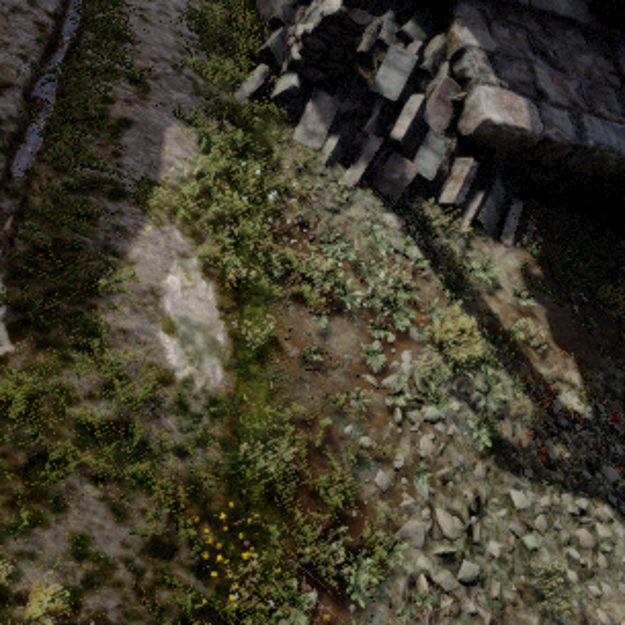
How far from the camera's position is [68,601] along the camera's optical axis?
13.8 ft

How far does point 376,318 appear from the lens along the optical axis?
6.96 metres

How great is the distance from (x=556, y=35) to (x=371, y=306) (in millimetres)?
5174

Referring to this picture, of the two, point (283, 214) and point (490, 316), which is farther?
point (490, 316)

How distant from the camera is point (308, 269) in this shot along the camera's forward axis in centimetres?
663

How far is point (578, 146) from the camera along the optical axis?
8847mm

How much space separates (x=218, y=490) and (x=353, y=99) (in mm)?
5193

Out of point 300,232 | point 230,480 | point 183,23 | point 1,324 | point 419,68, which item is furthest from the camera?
point 419,68

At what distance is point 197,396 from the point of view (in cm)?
547

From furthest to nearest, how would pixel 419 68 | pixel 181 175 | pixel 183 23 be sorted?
pixel 419 68, pixel 183 23, pixel 181 175

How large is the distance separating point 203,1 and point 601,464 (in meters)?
7.00

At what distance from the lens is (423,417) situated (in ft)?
22.0

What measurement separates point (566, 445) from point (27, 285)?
568 cm

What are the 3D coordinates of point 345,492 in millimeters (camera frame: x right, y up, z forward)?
(232, -1561, 5846)

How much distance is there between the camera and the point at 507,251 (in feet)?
28.5

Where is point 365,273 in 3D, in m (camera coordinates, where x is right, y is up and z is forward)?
(0.51, 0.42, 7.31)

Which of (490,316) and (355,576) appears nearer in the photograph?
(355,576)

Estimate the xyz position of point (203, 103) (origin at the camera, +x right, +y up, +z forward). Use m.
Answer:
(-1.25, 2.34, 7.24)

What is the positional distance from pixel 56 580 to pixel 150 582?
2.19 feet

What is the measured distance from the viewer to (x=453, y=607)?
19.1ft

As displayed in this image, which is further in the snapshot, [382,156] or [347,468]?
[382,156]

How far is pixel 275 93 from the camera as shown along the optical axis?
25.9ft

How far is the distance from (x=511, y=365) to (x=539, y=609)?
2.48 meters
